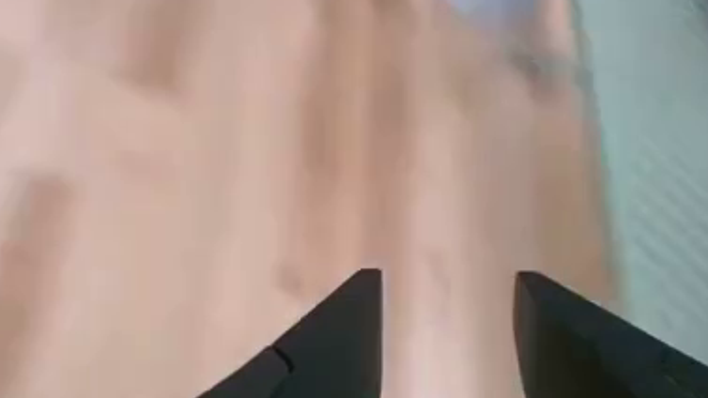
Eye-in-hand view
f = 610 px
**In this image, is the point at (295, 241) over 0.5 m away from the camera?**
No.

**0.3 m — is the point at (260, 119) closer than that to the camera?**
No.

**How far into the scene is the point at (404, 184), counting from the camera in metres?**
About 0.431 m.

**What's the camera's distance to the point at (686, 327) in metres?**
About 0.260 m.

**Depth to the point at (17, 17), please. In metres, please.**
About 0.456 m.

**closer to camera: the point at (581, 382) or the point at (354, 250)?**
The point at (581, 382).

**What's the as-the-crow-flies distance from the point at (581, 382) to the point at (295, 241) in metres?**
About 0.335 m.

